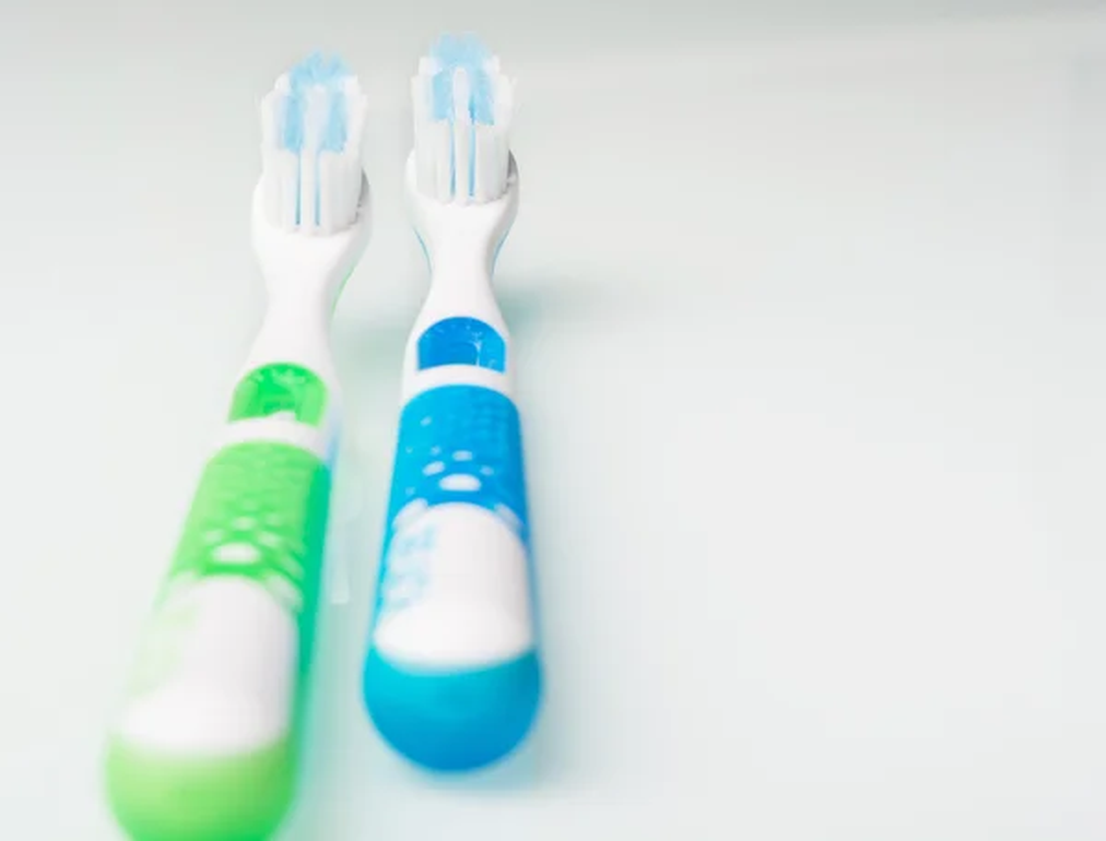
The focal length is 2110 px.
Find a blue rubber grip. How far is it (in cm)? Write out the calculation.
Position in the image: (500, 489)
Endpoints: (448, 769), (459, 386)
Size in the image = √((459 - 448)² + (769 - 386)²) = 383 px
Real size ≈ 4.1 cm
Depth = focal length × real size / size in the image = 2110 × 4.1 / 383 = 22.6 cm
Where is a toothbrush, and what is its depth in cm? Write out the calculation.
Position in the image: (458, 452)
Endpoints: (452, 768), (463, 37)
Size in the image = √((463 - 452)² + (768 - 37)²) = 731 px
Real size ≈ 8.2 cm
Depth = focal length × real size / size in the image = 2110 × 8.2 / 731 = 23.7 cm
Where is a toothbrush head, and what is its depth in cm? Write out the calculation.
Position in the image: (312, 177)
Endpoints: (303, 286), (319, 54)
Size in the image = √((319 - 303)² + (286 - 54)²) = 233 px
Real size ≈ 3.2 cm
Depth = focal length × real size / size in the image = 2110 × 3.2 / 233 = 29.0 cm
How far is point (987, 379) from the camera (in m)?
0.295
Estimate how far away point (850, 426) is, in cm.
28.2
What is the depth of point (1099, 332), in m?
0.306
